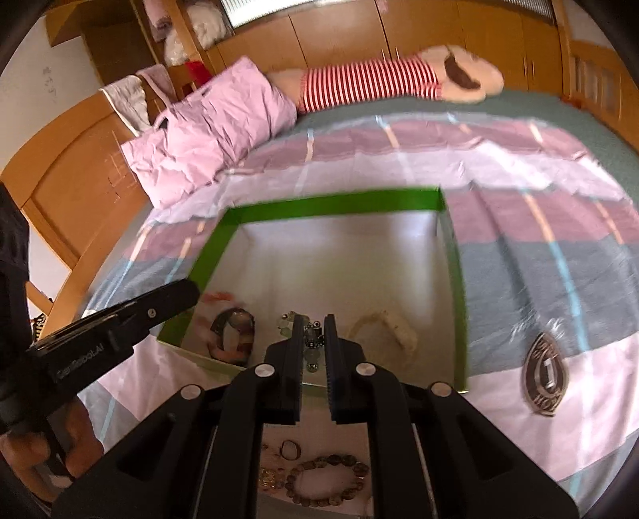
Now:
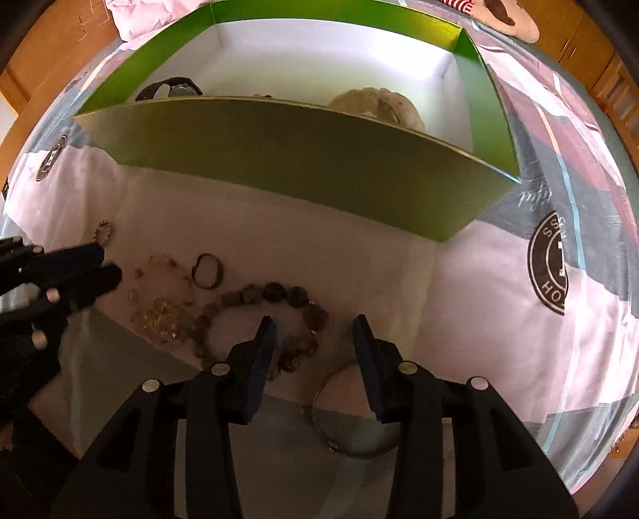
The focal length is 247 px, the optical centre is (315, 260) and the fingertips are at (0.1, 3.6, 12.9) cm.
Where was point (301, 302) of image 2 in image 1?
[352, 463]
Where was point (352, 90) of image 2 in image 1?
[363, 317]
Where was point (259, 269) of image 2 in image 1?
[323, 447]
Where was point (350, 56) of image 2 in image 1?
[354, 242]
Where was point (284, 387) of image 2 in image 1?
[346, 508]
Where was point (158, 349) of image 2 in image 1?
[262, 494]
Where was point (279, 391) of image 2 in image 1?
[344, 510]
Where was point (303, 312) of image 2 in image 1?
[353, 469]
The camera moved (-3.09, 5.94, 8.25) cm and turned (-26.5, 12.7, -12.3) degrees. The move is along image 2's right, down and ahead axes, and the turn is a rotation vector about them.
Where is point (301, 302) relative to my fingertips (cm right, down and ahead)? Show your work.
Match in image 1: (352, 463)
Lens distortion: significant, but it mostly cancels in the depth
Corrected for the turn = (352, 463) rotated by (26.5, -12.7, 12.3) degrees = (270, 315)
Parallax in x = 270 - 301 = -31 px
Pixels from centre = 270 - 315 = -45 px
Depth = (focal length * move right - pixels from centre * move ahead) / parallax = (247 * (-3.09) - (-45) * 8.25) / (-31) = (-763.23 - (-371.25)) / (-31) = -391.98 / (-31) = 12.6 cm
Right of the camera = (x - centre x) * depth / focal length = (301 - 315) * 12.6 / 247 = -0.7 cm
Down from the camera = (y - centre y) * depth / focal length = (302 - 260) * 12.6 / 247 = 2.1 cm
Offset = (right, down, depth) - fingertips = (-0.7, 2.1, 12.6) - (0.1, 3.6, 12.9) = (-0.8, -1.5, -0.3) cm
Would closing now pinch that exact spot? maybe
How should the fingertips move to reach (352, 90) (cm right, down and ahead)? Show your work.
Match in image 1: (363, 317)
Lens distortion: too large to triangulate
Depth: about 12.8 cm
Right of the camera: about 2.3 cm
Down from the camera: about -10.8 cm
Offset = (right, down, depth) - fingertips = (2.3, -10.8, 12.8) - (0.1, 3.6, 12.9) = (2.2, -14.4, -0.1) cm
Would closing now pinch that exact spot? no
